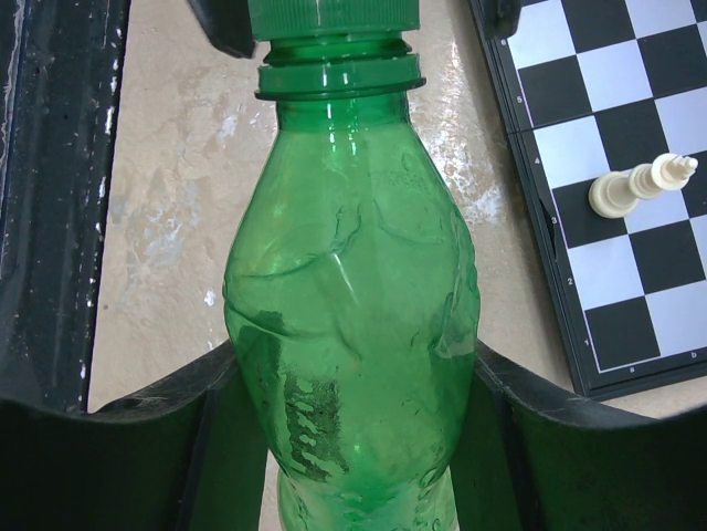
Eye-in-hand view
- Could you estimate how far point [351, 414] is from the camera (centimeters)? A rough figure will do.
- around 9 cm
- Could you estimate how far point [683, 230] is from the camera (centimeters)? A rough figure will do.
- around 24 cm
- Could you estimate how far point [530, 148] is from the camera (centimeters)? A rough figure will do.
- around 25 cm
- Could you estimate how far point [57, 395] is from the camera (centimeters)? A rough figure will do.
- around 27 cm
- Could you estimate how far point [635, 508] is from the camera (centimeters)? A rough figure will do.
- around 5 cm
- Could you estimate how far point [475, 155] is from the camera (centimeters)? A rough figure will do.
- around 27 cm
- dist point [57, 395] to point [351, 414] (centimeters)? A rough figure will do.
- around 26 cm
